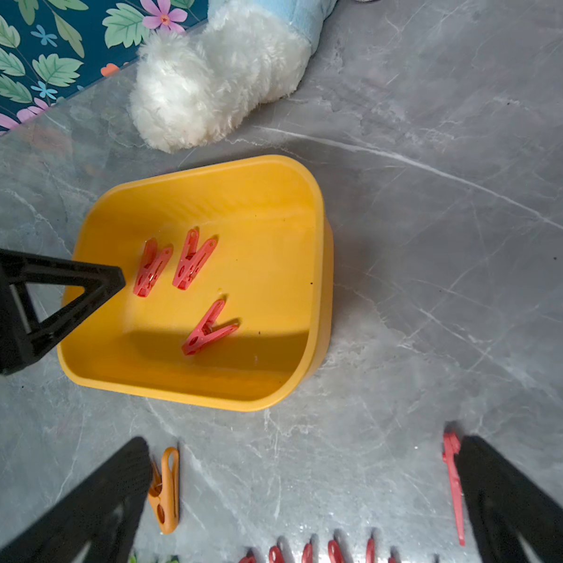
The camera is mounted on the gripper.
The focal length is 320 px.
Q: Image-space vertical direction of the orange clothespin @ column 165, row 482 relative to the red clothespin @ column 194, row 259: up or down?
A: down
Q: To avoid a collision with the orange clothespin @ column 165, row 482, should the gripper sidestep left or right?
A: right
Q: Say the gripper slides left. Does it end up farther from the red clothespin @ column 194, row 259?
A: no
